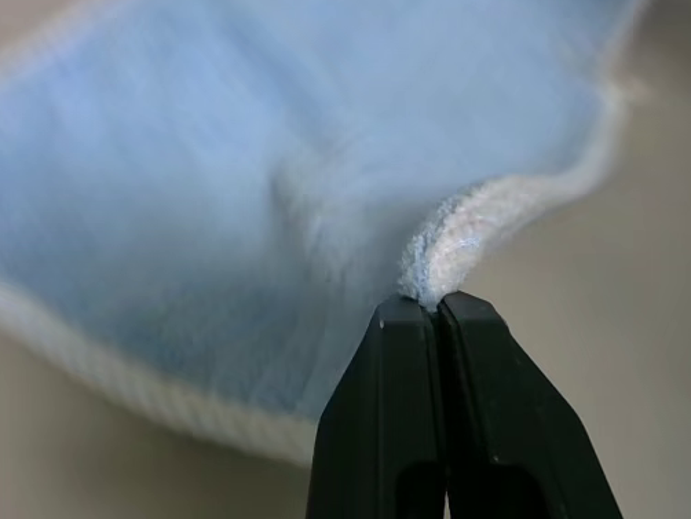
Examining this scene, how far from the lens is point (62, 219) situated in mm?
172

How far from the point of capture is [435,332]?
0.272 ft

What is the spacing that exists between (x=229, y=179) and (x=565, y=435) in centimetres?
14.8

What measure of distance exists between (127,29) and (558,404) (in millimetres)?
223

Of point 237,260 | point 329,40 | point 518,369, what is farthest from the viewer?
point 329,40

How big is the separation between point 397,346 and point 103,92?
0.175 m

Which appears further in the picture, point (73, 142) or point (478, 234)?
point (73, 142)

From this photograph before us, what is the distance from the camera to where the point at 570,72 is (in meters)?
0.246

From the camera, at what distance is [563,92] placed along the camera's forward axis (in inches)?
9.35

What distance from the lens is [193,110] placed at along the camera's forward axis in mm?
201

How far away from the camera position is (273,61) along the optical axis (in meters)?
0.219

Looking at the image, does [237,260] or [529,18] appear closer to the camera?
[237,260]

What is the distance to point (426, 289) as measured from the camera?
0.092 m

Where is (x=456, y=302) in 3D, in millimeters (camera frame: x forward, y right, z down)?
(87, 18, 7)

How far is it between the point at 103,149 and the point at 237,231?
0.188 ft

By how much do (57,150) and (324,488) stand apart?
0.170 m

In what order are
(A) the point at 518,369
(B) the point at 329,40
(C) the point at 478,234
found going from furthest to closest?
(B) the point at 329,40
(C) the point at 478,234
(A) the point at 518,369

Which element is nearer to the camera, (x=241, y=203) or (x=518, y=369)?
(x=518, y=369)

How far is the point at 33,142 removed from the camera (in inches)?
7.31

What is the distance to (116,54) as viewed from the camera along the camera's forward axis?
212 mm

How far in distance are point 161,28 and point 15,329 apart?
136 millimetres

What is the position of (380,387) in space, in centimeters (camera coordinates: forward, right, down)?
(6.6, 0.4, 1.6)

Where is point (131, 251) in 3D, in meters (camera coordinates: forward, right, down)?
(0.168, -0.065, -0.002)
